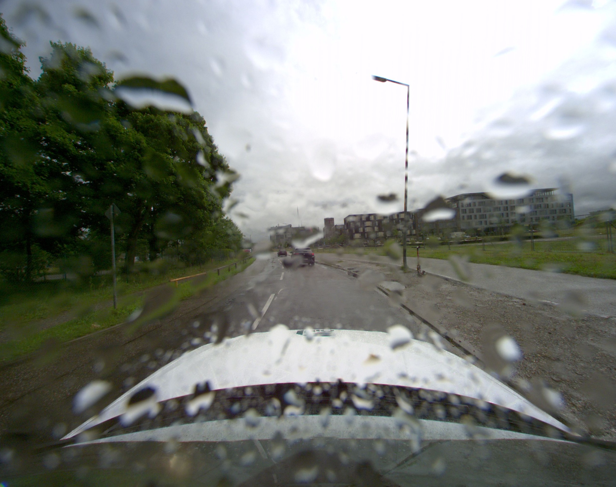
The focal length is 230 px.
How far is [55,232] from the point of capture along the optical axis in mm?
17766

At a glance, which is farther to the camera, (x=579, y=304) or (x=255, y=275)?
(x=255, y=275)

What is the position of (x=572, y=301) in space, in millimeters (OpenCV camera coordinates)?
(4993, 1123, 4430)

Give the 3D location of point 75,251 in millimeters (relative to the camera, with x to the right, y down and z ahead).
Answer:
(-23143, 921, 22501)

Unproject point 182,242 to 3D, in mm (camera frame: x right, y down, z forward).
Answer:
(-16549, -6, 29358)

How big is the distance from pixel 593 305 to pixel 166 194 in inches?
639

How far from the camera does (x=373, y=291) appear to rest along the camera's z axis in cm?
753

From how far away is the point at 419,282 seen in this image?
8.27 meters

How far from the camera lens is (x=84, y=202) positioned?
11107mm

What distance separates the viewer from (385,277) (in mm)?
10043

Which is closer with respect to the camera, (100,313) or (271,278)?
(100,313)

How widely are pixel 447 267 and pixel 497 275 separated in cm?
274

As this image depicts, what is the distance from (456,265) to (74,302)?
1515 cm

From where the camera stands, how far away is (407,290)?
725 centimetres

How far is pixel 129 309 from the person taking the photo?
637 cm

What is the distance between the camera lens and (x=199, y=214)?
13391 millimetres

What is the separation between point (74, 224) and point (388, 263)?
24993mm

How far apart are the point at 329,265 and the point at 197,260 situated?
62.2 ft

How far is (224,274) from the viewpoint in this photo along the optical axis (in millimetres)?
13639

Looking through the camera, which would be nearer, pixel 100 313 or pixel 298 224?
pixel 100 313

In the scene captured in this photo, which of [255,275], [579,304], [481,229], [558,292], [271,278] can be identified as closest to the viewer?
[579,304]

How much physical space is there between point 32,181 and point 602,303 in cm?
1758

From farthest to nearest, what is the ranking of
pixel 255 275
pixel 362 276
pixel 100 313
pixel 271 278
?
pixel 255 275, pixel 271 278, pixel 362 276, pixel 100 313
